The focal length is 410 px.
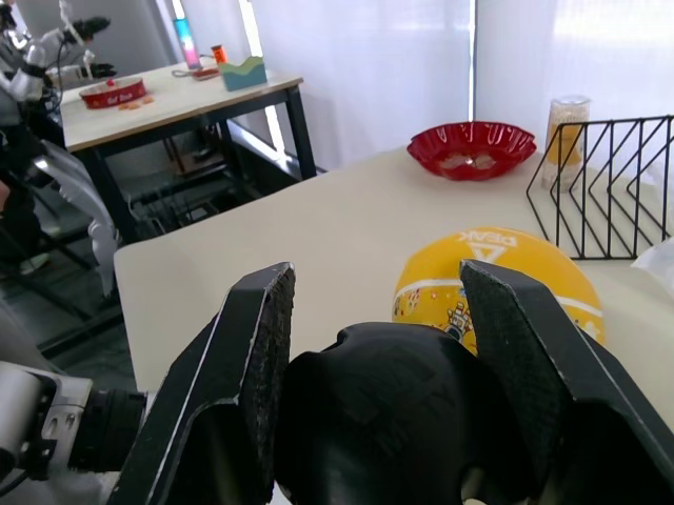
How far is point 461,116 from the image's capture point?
1027mm

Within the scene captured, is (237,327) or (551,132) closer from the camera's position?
(237,327)

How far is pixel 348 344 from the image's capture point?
83 millimetres

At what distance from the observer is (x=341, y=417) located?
2.65 inches

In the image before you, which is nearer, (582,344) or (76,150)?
(582,344)

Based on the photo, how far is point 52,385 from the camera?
305 mm

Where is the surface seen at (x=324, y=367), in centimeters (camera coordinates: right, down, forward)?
(-0.2, 2.2, 7.8)

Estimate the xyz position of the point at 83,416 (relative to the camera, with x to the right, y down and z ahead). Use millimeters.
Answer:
(-187, 123, 298)

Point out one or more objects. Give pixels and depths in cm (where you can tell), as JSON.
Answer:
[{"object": "black handle", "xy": [389, 411], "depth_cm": 6.7}, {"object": "ball", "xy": [539, 265]}]

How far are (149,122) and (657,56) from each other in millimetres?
1221

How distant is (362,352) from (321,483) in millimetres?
24

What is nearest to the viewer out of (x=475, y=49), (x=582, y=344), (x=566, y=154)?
(x=582, y=344)

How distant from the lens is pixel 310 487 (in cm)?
6.4

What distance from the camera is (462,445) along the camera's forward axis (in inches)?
2.49

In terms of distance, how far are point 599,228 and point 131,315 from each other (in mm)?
650

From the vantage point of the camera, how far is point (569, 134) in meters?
0.601

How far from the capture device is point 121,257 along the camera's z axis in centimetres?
69.8

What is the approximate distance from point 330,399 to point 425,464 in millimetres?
19
